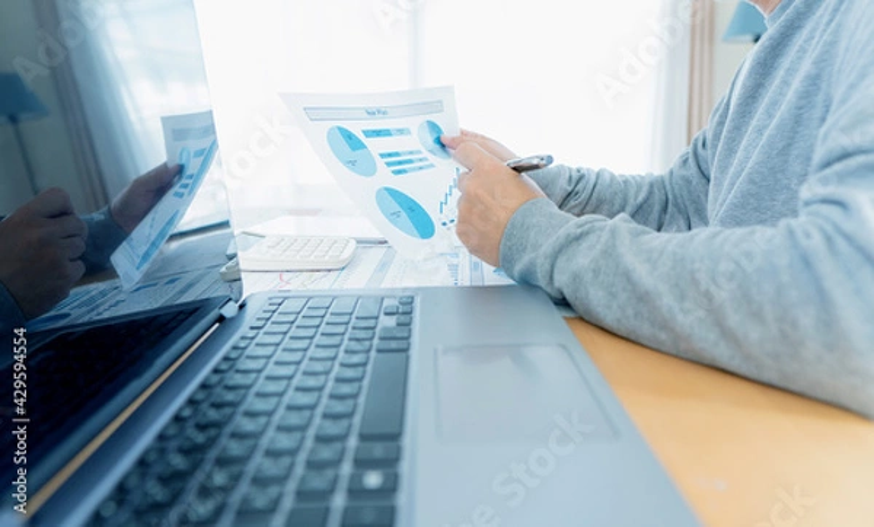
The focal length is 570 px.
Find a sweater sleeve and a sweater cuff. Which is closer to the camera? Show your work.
Sweater sleeve: pixel (637, 191), depth ≈ 72.8 cm
Sweater cuff: pixel (529, 233), depth ≈ 47.5 cm
Comparison: 47.5 < 72.8
Closer: sweater cuff
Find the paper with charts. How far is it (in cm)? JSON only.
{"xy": [391, 160], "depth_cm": 62.6}
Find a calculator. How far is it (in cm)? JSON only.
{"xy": [297, 254], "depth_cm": 64.6}
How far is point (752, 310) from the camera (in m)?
0.358
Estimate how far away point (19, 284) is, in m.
0.289
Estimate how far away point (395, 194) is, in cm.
64.1
